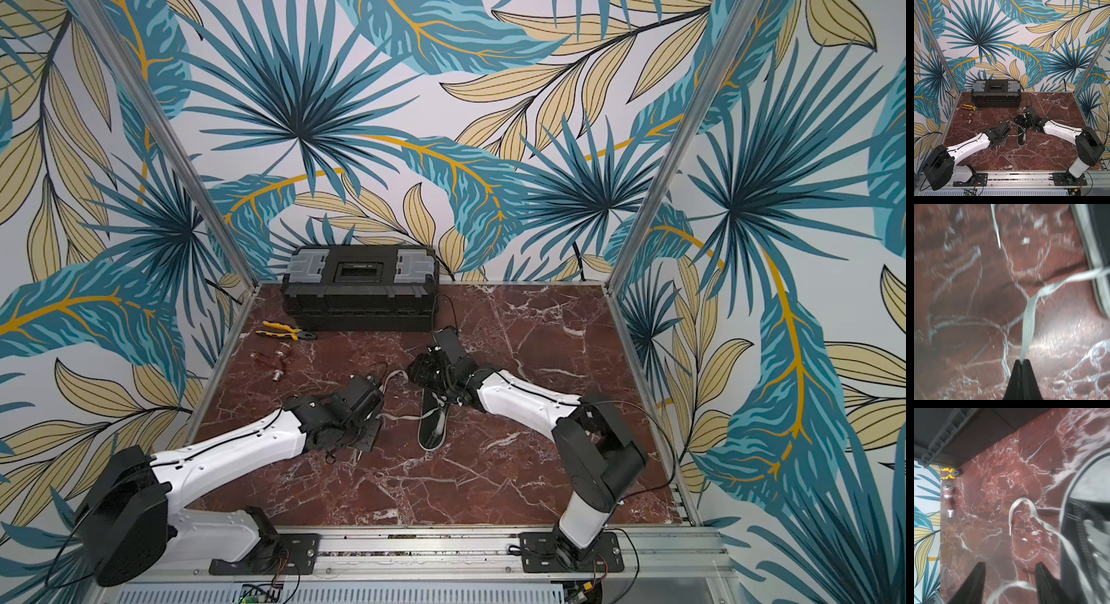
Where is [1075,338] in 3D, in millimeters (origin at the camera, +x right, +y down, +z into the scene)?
(91, 49, 147)

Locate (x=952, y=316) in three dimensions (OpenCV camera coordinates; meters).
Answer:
(-0.083, 0.020, 0.164)

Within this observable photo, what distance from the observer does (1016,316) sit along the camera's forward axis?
0.154 m

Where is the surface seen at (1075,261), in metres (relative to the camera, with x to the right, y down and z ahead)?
(0.087, -0.051, 0.141)

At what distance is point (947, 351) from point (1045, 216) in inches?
8.75

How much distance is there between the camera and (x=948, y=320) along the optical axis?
0.540ft

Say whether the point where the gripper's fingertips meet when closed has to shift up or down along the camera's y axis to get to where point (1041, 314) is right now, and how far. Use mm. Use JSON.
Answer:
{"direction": "up", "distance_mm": 34}

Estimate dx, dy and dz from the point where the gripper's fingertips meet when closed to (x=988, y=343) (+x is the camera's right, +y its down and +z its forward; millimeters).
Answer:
(-42, 5, 66)

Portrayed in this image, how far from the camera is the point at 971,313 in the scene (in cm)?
16.0

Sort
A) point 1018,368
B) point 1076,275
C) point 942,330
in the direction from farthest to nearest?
point 942,330, point 1076,275, point 1018,368

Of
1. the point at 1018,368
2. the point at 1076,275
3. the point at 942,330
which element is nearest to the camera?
the point at 1018,368

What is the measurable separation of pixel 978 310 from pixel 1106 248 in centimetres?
17.2

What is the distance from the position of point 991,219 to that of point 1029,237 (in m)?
0.055

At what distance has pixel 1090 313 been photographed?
0.143m

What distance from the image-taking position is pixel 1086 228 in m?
0.123

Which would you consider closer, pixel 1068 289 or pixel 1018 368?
pixel 1018 368

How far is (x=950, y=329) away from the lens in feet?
0.542

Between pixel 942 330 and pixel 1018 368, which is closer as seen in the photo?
pixel 1018 368

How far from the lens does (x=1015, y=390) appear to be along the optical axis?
6.3 centimetres

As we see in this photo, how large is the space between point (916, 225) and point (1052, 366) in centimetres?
26.2

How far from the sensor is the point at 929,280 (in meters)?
0.164

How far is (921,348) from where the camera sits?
171 millimetres

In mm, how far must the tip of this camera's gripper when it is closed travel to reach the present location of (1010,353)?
67

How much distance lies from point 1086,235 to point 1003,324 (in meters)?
0.151

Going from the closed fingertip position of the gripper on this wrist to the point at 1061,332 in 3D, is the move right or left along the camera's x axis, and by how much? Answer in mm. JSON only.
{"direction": "right", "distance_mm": 62}

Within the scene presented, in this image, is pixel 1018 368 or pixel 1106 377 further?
pixel 1106 377

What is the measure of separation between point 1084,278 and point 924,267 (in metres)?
0.220
